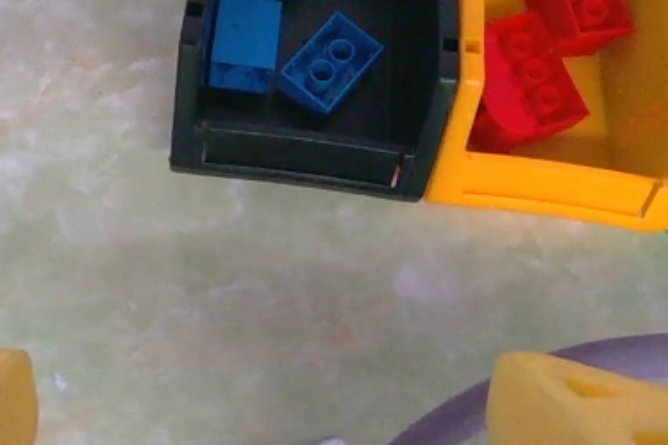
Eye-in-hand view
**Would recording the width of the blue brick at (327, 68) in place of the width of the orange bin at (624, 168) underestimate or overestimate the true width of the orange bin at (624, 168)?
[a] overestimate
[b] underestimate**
b

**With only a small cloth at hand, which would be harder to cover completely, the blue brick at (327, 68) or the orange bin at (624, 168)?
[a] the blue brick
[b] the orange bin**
b

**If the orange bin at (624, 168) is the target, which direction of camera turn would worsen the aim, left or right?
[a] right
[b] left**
b

